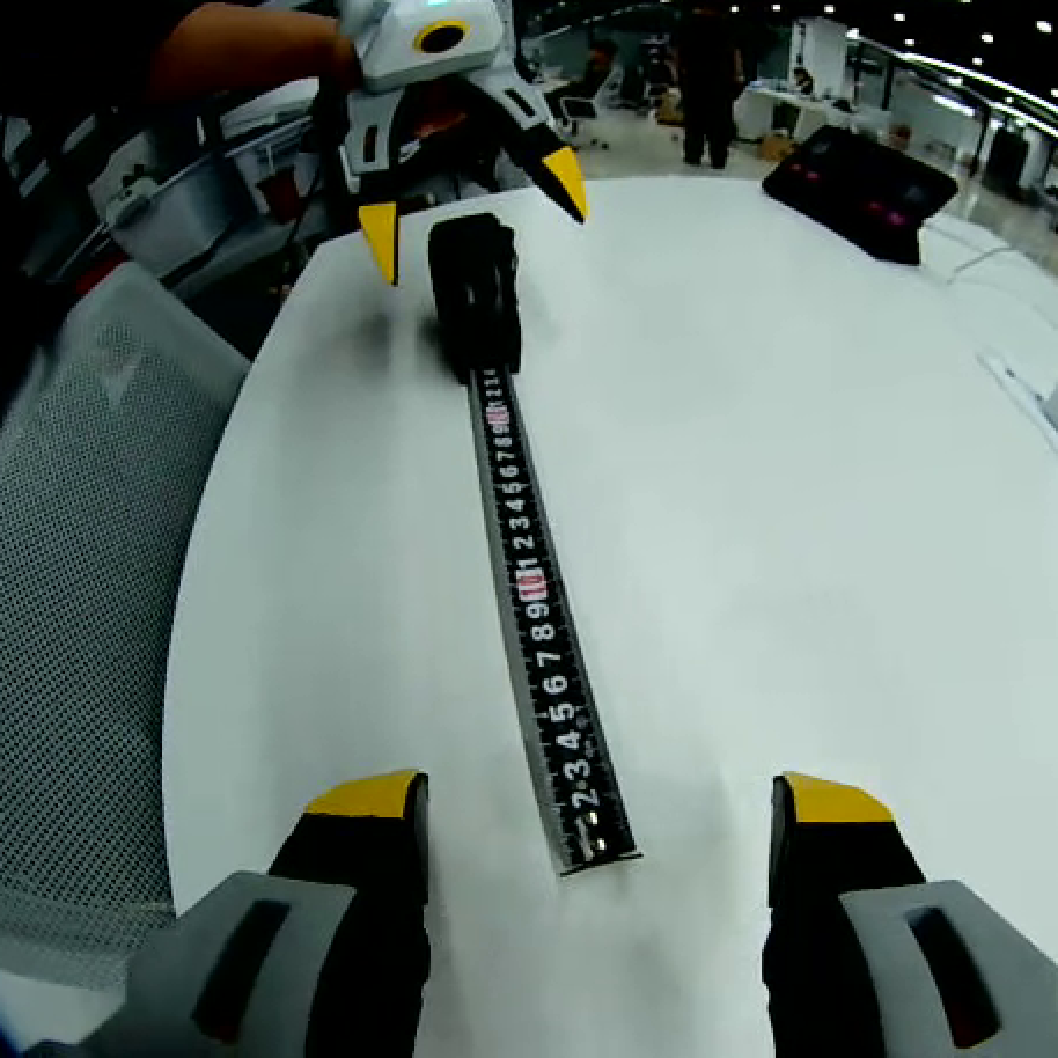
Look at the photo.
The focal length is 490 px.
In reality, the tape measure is 0.9 in wide.
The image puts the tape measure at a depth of 5.6 in.
